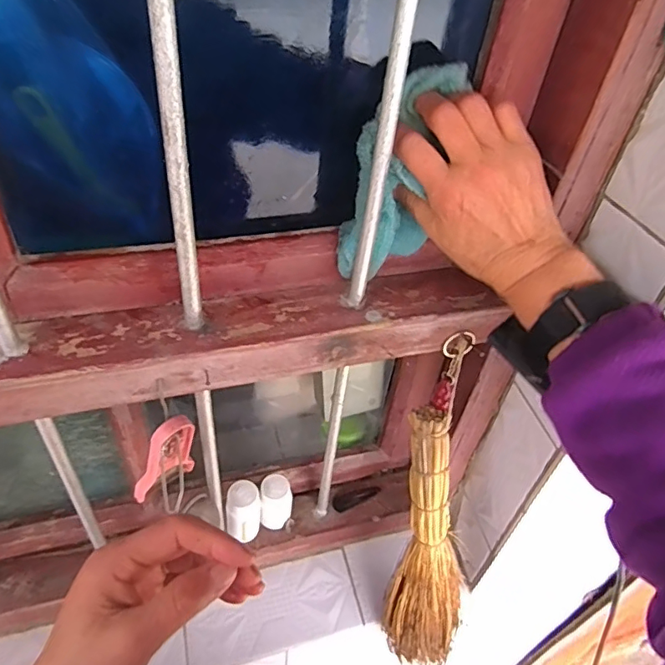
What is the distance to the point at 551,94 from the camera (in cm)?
35.9

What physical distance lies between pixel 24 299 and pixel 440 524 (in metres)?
0.435

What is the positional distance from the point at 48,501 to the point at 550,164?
60.0 centimetres

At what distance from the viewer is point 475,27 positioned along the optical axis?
357 millimetres

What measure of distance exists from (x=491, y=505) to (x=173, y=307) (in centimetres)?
40.8

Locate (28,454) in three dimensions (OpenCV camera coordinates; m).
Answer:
(-0.310, 0.124, 0.518)

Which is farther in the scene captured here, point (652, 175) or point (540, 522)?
point (540, 522)

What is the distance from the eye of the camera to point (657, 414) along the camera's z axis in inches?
10.51

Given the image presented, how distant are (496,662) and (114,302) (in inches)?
53.05

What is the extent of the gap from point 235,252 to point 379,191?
122 mm

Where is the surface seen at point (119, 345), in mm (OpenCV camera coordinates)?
(-154, 9, 366)

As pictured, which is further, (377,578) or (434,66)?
(377,578)

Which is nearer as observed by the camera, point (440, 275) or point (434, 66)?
point (434, 66)

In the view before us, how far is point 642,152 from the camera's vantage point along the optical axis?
1.102 ft

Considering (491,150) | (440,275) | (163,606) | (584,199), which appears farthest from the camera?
(440,275)

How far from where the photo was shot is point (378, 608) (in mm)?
620

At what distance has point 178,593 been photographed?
274mm

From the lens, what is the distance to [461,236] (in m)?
0.348

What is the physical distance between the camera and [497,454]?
0.556 meters

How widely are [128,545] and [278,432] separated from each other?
43.8cm

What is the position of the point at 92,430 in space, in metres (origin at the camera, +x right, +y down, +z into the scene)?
(-0.243, 0.099, 0.514)

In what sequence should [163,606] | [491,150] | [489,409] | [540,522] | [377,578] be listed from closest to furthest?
[163,606] < [491,150] < [489,409] < [377,578] < [540,522]

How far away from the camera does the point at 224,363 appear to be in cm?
38.1
